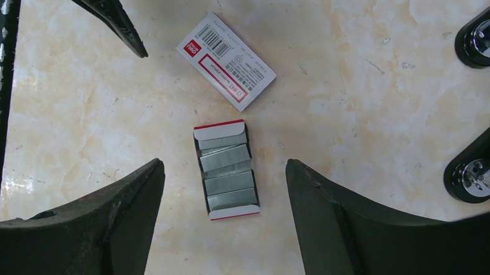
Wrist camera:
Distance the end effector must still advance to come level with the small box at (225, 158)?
0.032 metres
